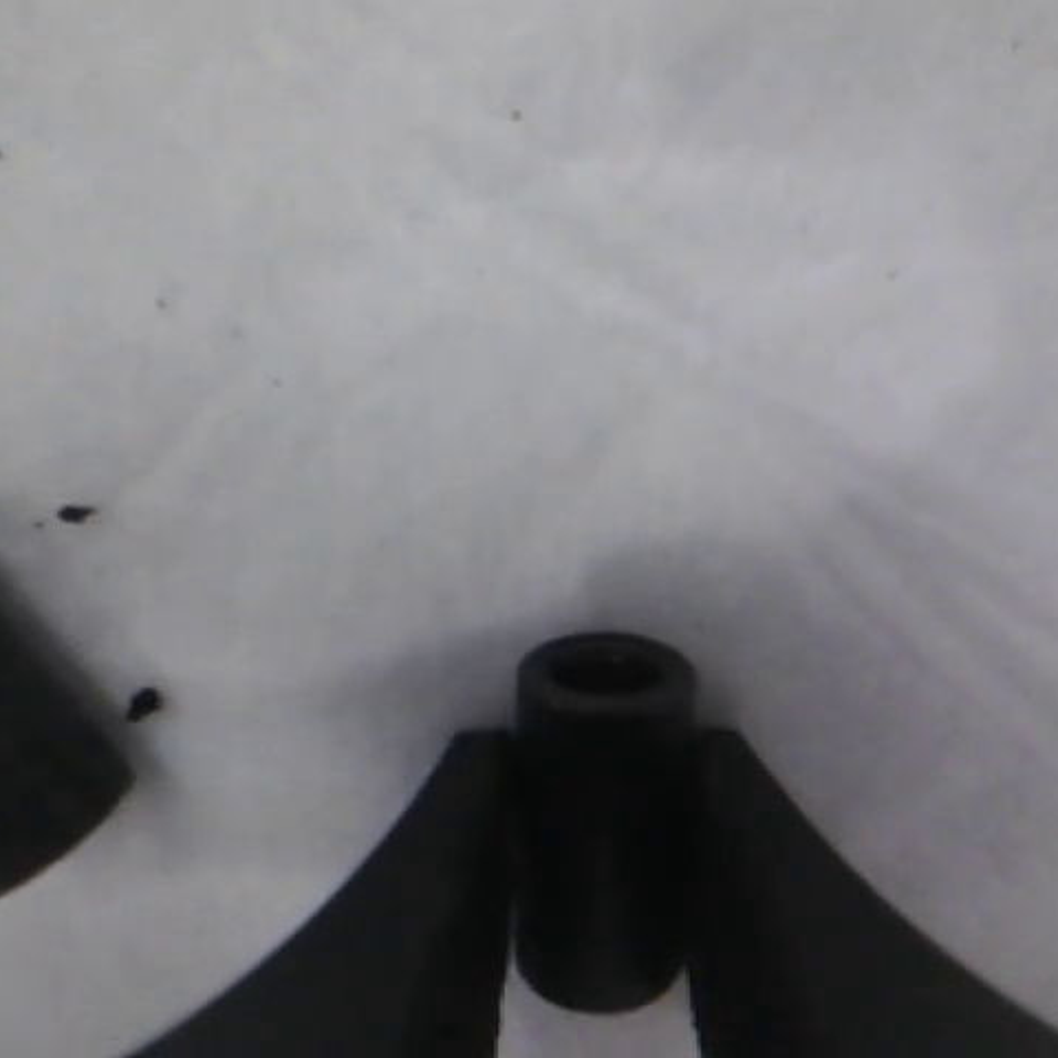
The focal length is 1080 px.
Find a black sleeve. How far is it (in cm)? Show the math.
Location: (602, 827)
Endpoints: (606, 633), (606, 1012)
Span in pixels = 1012 - 633 = 379 px
Actual span ~ 3.6 cm
Depth = focal length * actual span / span in pixels = 1080 * 3.6 / 379 = 10.3 cm
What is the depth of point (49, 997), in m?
0.12
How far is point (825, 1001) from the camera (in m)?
0.06
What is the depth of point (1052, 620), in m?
0.11
